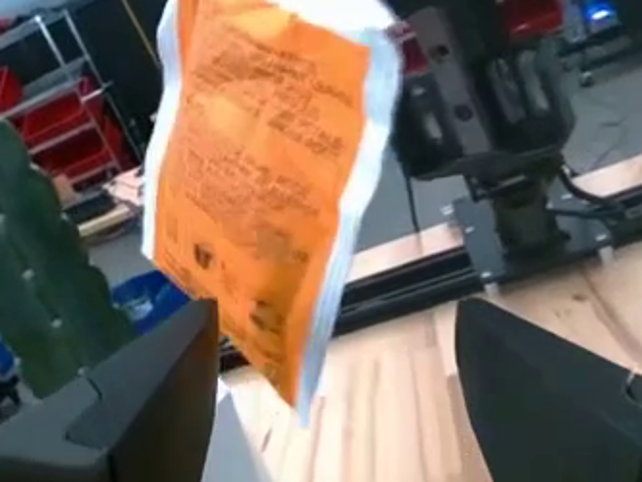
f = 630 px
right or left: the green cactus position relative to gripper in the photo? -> left
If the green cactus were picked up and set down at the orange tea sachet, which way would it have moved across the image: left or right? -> right
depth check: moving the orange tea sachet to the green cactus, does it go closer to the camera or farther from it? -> farther
